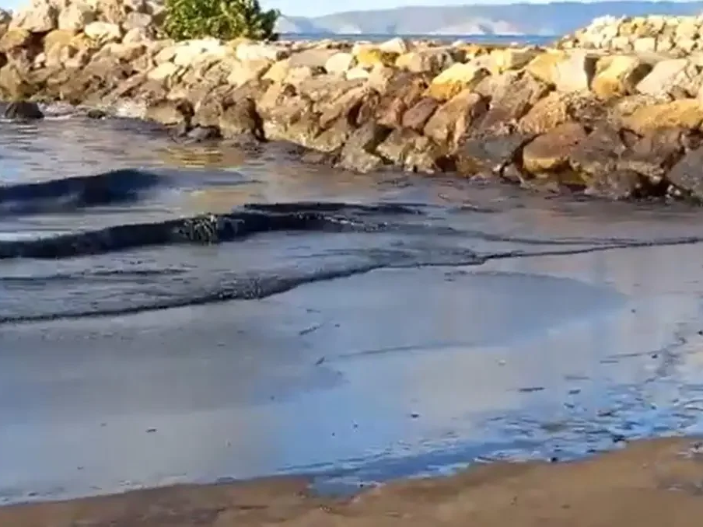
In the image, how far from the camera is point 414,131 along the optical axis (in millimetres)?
21924

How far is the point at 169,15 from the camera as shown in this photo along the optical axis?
36613 mm

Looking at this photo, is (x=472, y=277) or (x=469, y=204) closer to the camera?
(x=472, y=277)

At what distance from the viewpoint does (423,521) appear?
531cm

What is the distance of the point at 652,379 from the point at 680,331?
1669 millimetres

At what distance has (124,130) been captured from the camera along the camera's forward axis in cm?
2822

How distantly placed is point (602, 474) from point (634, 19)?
45.4 meters

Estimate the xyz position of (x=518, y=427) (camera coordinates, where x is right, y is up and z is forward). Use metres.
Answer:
(0.82, -0.81, 6.82)

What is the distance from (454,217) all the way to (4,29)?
25.9 meters

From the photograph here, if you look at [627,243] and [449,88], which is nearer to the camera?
[627,243]

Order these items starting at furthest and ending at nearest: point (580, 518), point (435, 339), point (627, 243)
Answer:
point (627, 243)
point (435, 339)
point (580, 518)

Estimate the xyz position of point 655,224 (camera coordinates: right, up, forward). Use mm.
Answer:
(3388, 438, 15438)

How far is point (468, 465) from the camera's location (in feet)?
20.1

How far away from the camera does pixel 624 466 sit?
19.6 ft

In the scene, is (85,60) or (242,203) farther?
(85,60)

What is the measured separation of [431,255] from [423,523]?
8077mm

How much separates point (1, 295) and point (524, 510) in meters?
6.58

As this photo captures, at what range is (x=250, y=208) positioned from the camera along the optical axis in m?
16.5

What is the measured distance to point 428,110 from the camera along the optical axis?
22003mm

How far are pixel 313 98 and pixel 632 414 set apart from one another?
60.4ft

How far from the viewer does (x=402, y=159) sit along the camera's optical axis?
21.2 m

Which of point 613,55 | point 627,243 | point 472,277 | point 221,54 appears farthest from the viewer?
point 221,54

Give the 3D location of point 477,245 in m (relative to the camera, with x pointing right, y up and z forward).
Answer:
(1.28, 0.19, 14.08)
